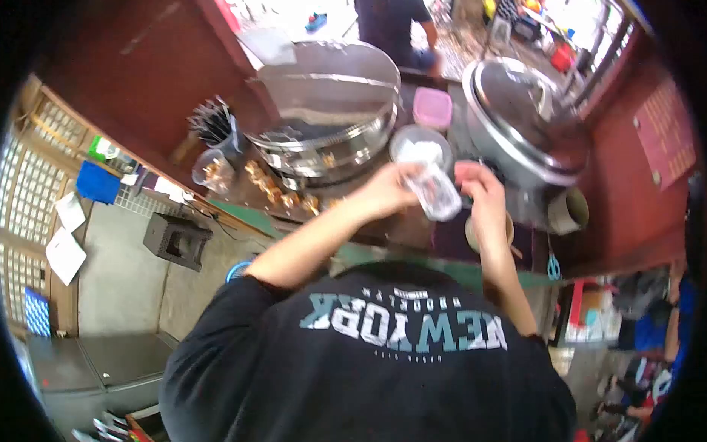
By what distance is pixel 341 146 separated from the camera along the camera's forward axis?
0.555m

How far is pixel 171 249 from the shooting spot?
1.381m

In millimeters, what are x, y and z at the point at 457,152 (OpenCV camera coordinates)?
(291, -194, 584)

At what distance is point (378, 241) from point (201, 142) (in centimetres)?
58.0

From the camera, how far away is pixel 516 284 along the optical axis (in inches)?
11.31

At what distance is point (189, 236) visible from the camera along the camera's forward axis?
5.368 ft

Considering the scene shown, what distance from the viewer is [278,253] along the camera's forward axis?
335mm

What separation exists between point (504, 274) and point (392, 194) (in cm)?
21.1

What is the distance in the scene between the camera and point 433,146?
0.549 m

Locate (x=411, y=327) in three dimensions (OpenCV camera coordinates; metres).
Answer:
(0.060, 0.109, 0.217)

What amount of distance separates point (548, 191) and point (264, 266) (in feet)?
2.478

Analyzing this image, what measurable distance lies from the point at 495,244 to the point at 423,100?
510 mm

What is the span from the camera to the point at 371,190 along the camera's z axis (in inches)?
13.62

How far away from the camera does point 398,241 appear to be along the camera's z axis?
0.534 meters

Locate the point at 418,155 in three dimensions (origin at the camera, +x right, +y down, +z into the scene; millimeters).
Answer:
(167, -170, 570)

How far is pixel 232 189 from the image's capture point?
2.070 ft
